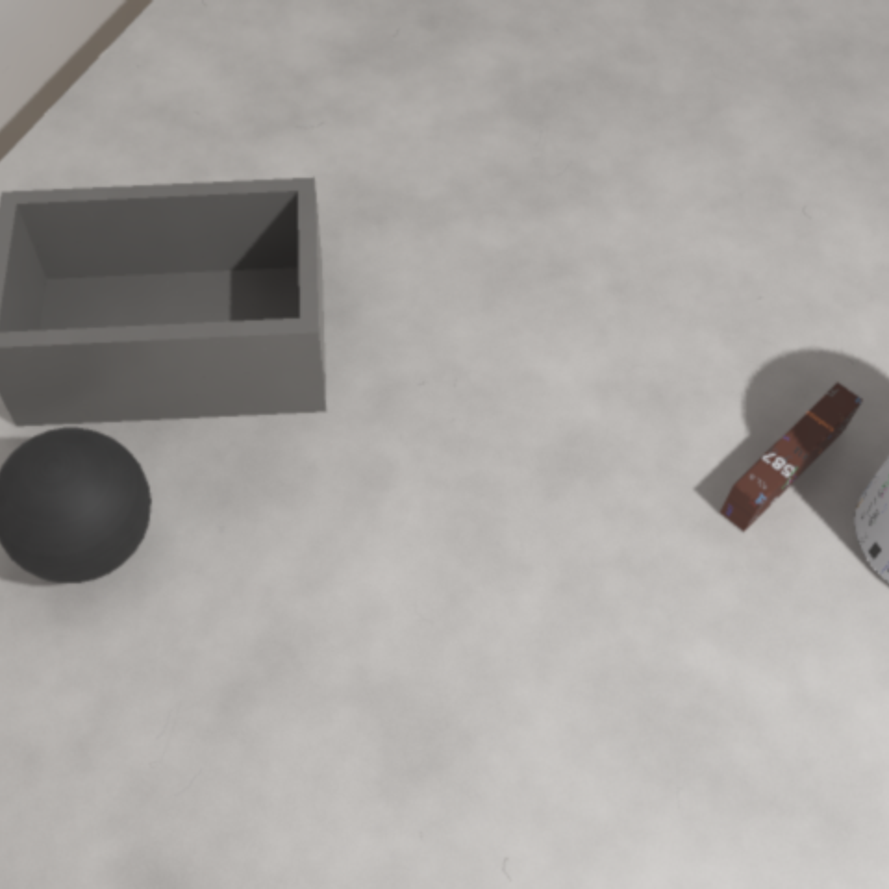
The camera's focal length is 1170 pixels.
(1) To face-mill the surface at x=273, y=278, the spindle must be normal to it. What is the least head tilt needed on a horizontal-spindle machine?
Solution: 89 degrees
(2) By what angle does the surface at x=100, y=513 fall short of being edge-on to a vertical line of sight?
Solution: 41 degrees
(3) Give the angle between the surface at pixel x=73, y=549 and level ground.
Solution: 63 degrees
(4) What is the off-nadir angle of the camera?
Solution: 32 degrees
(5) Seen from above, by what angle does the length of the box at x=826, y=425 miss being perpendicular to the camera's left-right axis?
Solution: 41 degrees
